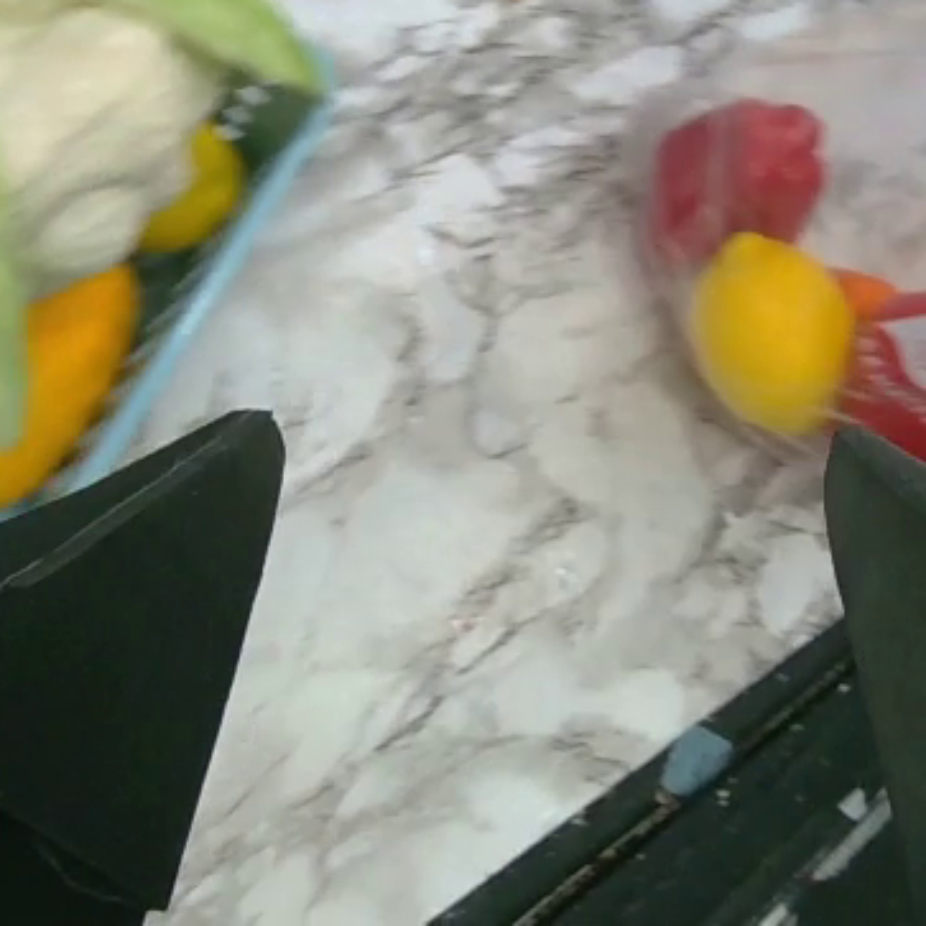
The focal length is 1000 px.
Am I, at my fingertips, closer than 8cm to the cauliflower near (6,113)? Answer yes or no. No
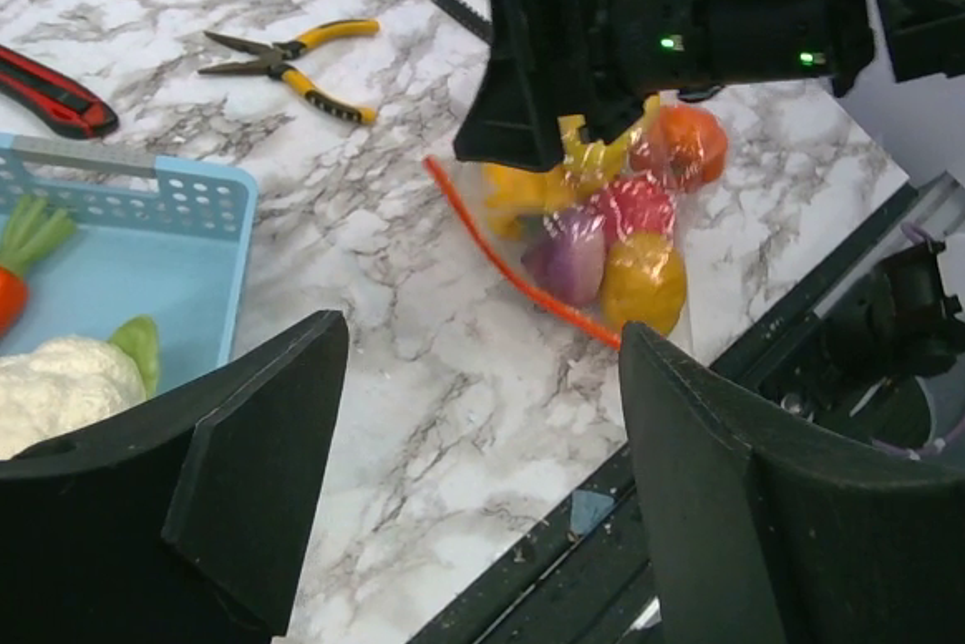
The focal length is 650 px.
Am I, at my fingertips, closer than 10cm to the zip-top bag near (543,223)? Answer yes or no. No
